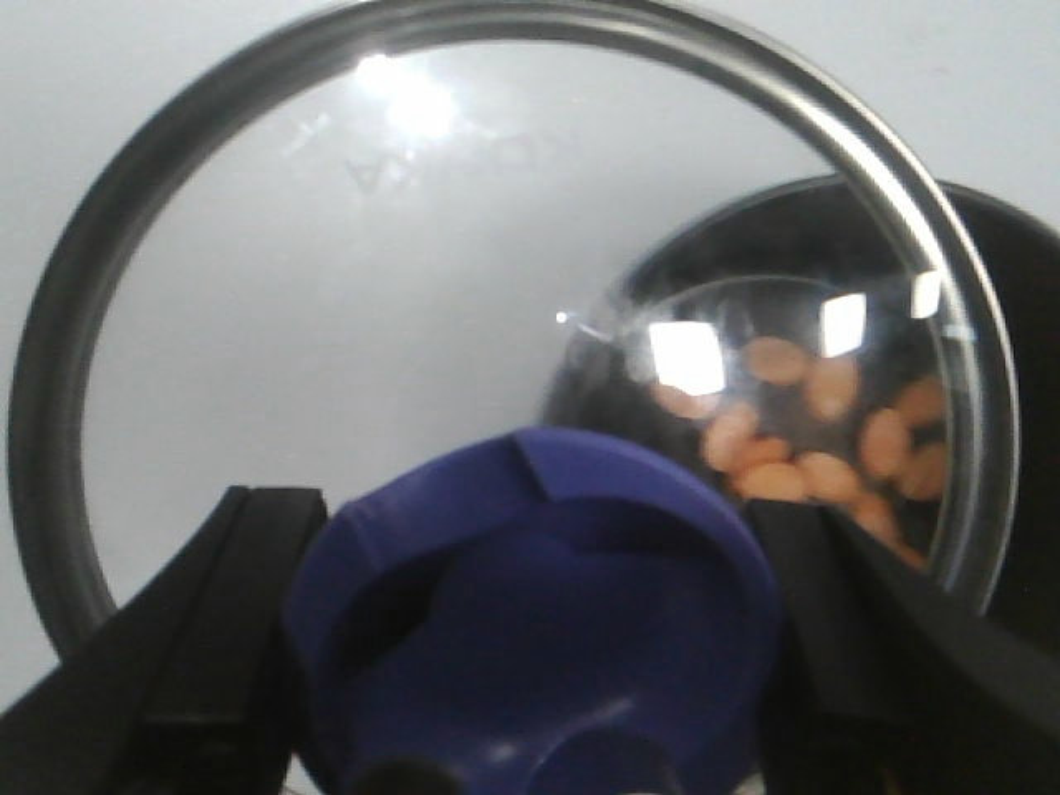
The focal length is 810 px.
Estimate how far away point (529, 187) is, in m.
0.309
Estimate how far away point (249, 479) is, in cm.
30.1
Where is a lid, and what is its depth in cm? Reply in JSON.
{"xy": [421, 231], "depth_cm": 30.8}
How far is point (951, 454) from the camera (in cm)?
16.7
